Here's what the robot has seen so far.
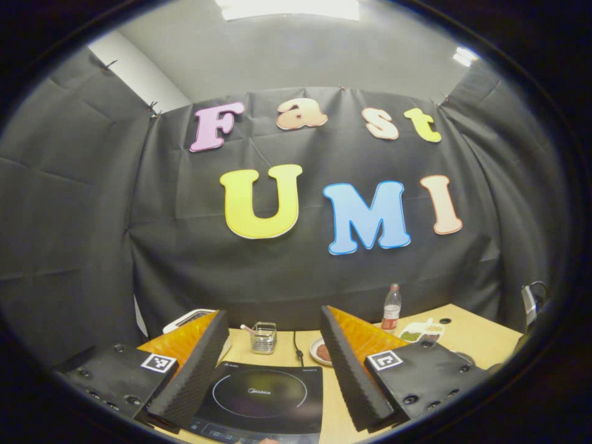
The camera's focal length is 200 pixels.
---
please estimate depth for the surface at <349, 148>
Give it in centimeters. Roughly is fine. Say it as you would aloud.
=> Eighty-three centimetres.
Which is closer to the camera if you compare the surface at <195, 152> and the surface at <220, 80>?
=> The surface at <195, 152>.
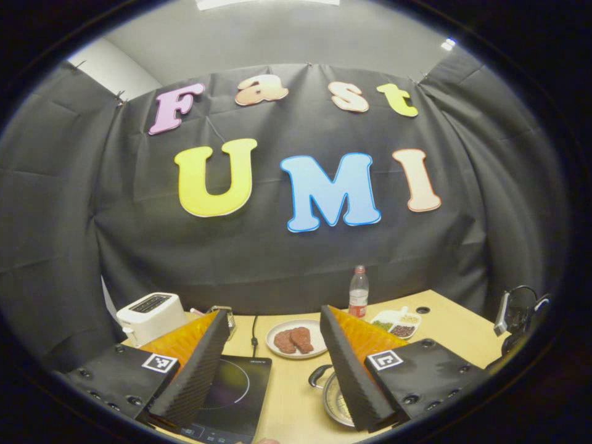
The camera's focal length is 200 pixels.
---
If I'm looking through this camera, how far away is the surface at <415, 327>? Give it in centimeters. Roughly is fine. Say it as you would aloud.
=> Forty-five centimetres.
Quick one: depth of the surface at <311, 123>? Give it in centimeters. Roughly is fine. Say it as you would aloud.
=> Seventy-three centimetres.
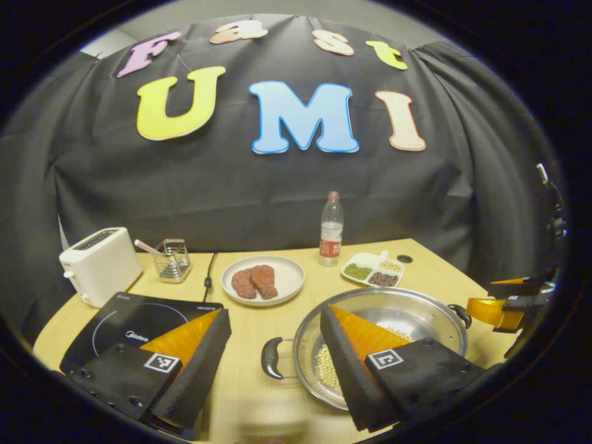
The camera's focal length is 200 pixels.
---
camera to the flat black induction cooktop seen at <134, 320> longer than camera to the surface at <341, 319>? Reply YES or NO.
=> YES.
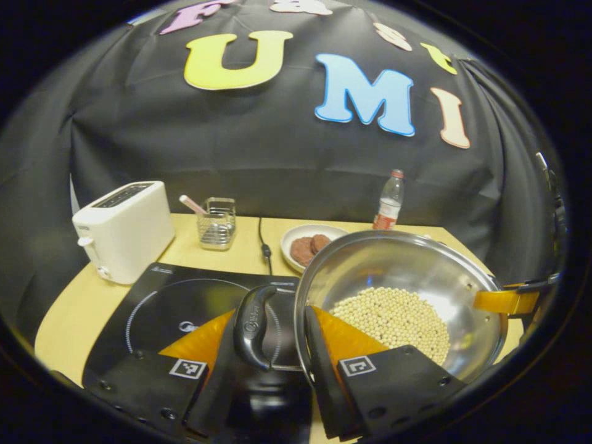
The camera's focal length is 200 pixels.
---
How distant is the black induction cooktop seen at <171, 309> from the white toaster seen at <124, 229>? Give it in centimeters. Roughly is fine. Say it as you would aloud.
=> Nineteen centimetres.
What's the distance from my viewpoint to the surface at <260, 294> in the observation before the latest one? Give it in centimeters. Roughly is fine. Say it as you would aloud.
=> Forty-four centimetres.
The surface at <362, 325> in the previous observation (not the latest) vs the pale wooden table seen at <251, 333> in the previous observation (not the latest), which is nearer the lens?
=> The surface at <362, 325> in the previous observation (not the latest).
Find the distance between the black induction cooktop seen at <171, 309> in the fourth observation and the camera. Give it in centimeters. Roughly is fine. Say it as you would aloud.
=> Twenty-one centimetres.
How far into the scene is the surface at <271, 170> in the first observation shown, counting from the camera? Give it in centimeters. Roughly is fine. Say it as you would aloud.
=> Eighty-one centimetres.
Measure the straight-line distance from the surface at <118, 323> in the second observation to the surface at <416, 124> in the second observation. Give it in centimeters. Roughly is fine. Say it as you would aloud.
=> One hundred ninety-nine centimetres.
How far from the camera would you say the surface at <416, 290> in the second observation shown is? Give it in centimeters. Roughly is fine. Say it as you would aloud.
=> Seventy centimetres.
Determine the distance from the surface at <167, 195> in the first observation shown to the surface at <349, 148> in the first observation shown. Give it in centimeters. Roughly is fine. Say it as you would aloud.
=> Eighty-nine centimetres.
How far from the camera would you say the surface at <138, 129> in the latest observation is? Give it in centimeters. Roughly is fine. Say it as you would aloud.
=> Forty centimetres.
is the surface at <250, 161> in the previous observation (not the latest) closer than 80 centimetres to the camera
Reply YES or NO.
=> YES.
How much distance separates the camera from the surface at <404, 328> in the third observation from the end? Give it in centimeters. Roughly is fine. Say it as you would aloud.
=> Forty-seven centimetres.
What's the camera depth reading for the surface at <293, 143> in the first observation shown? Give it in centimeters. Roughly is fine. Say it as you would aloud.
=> Eighty-four centimetres.
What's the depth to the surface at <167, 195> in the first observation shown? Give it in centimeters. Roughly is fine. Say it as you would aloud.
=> Seventy-eight centimetres.
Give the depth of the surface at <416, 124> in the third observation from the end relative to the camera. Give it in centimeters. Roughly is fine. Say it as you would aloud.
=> Seventy-six centimetres.
